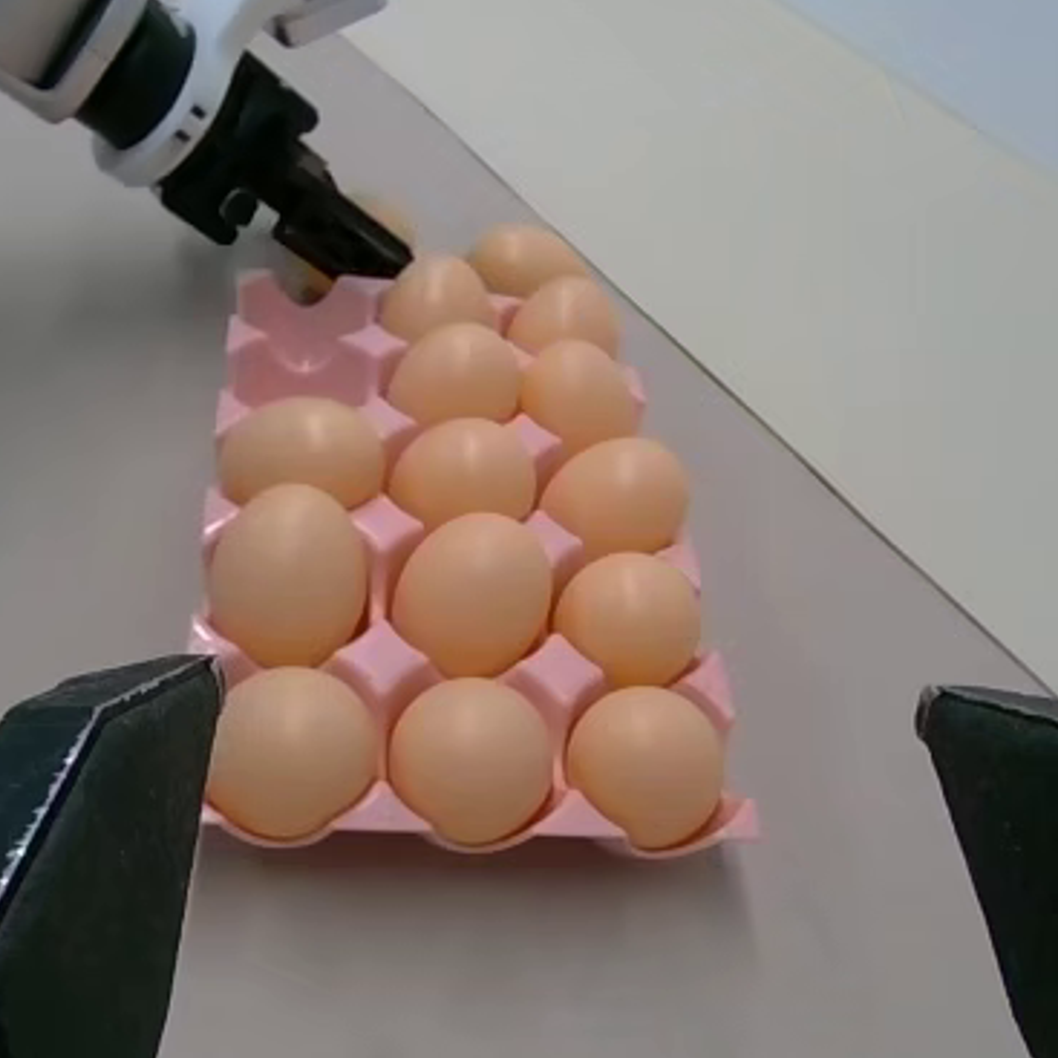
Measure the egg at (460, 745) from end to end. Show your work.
Actual span ≈ 3.7 cm
Opposite edges: (415, 700), (531, 816)
Span in pixels = √((531 - 415)² + (816 - 700)²) = 164 px
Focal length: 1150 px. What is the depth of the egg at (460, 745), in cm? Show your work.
Distance from the camera = focal length · actual span / span in pixels = 1150 · 3.7 / 164 = 25.9 cm
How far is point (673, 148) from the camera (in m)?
0.611
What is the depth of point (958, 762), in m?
0.098
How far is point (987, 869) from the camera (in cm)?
9.2
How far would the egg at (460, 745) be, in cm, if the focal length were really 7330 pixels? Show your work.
Distance from the camera = focal length · actual span / span in pixels = 7330 · 3.7 / 164 = 165.4 cm
